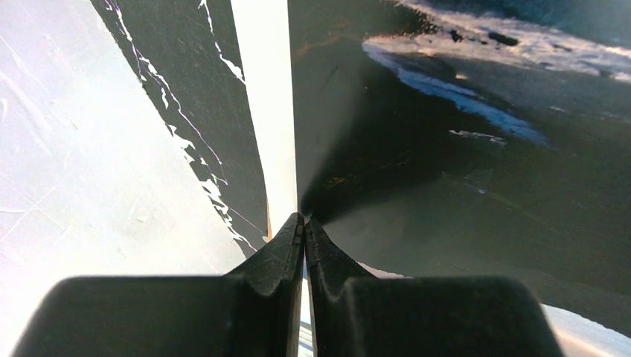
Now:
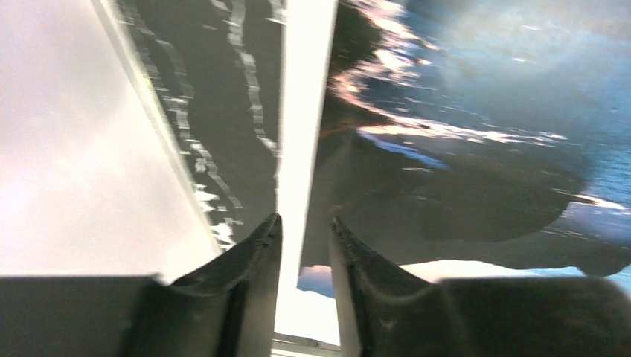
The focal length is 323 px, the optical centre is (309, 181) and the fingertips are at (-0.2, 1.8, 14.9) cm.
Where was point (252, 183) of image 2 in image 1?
[226, 130]
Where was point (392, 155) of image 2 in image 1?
[429, 102]
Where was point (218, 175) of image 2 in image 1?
[183, 115]
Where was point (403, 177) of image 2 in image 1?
[448, 148]
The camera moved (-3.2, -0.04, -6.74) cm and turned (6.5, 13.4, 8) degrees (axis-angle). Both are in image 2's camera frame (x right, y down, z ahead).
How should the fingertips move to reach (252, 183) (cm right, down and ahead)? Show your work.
Same point in image 1: (226, 130)
Lens distortion: small
Without the rotation = (226, 130) rotated by (-6.5, -13.4, -8) degrees = (136, 183)
Disparity in x = 136 - 252 = -116 px
Pixels from centre = 136 - 309 = -173 px
Depth = (focal length * move right - pixels from centre * move ahead) / disparity = (323 * (-3.2) - (-173) * (-6.74)) / (-116) = (-1033.6 - 1166.02) / (-116) = -2199.62 / (-116) = 19.0 cm
Right of the camera = (x - centre x) * depth / focal length = (252 - 309) * 19.0 / 323 = -3.4 cm
Down from the camera = (y - centre y) * depth / focal length = (183 - 181) * 19.0 / 323 = 0.1 cm
From the fingertips = (right, down, depth) - fingertips = (-3.4, 0.1, 19.0) - (-0.2, 1.8, 14.9) = (-3.2, -1.7, 4.1) cm
If I closed now, would that point be between the fingertips? no
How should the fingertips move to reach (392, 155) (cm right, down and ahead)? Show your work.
Same point in image 1: (429, 102)
Lens distortion: small
Without the rotation = (429, 102) rotated by (-6.5, -13.4, -8) degrees = (338, 133)
Disparity in x = 338 - 392 = -54 px
Pixels from centre = 338 - 309 = 29 px
Depth = (focal length * move right - pixels from centre * move ahead) / disparity = (323 * (-3.2) - 29 * (-6.74)) / (-54) = (-1033.6 - (-195.46)) / (-54) = -838.14 / (-54) = 15.5 cm
Right of the camera = (x - centre x) * depth / focal length = (392 - 309) * 15.5 / 323 = 4.0 cm
Down from the camera = (y - centre y) * depth / focal length = (155 - 181) * 15.5 / 323 = -1.2 cm
From the fingertips = (right, down, depth) - fingertips = (4.0, -1.2, 15.5) - (-0.2, 1.8, 14.9) = (4.2, -3.0, 0.6) cm
If I closed now, would that point be between the fingertips? no
